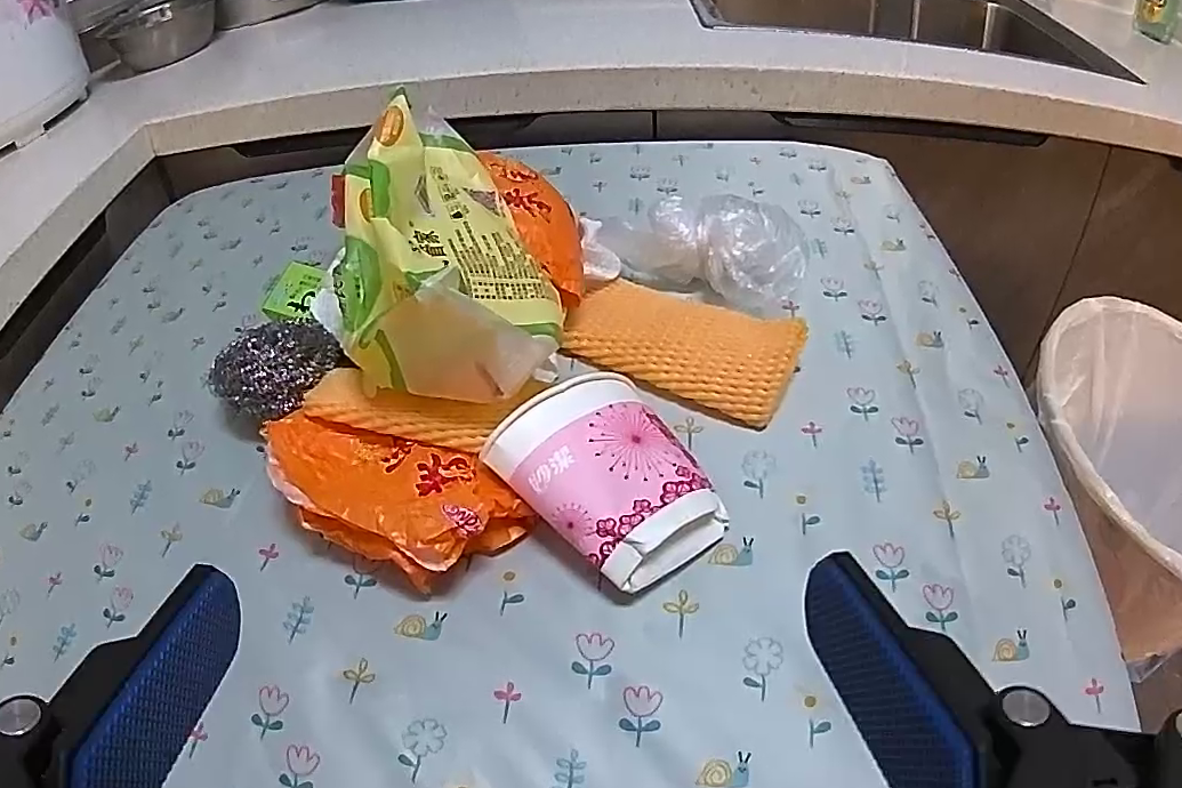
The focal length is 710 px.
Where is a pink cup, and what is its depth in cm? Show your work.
Location: (606, 481)
Edges: (532, 398), (694, 560)
Size in the image = sqrt((694 - 532)**2 + (560 - 398)**2) = 229 px
Actual size ~ 9.8 cm
Depth = focal length * actual size / size in the image = 710 * 9.8 / 229 = 30.4 cm
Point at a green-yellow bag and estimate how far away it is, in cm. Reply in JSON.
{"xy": [441, 281], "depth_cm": 26.7}
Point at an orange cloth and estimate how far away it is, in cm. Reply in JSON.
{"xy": [686, 350], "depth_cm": 35.3}
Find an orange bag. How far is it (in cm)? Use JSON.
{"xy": [390, 492], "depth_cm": 29.3}
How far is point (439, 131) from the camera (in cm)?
36.9
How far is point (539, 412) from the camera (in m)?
0.300
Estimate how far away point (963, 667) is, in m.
0.073
